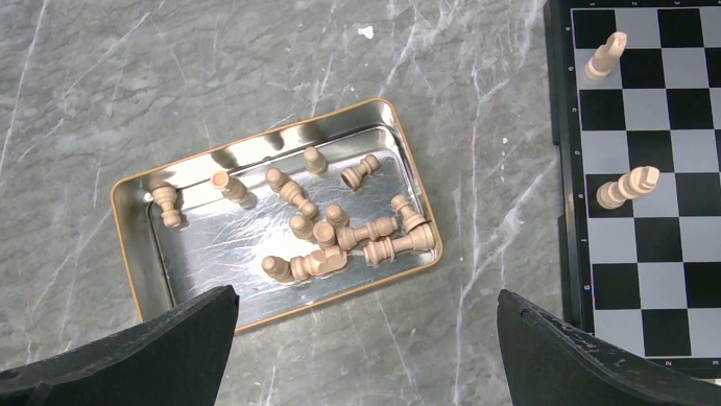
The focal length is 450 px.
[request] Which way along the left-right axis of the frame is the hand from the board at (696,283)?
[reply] left
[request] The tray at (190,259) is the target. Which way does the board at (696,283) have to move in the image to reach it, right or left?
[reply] left
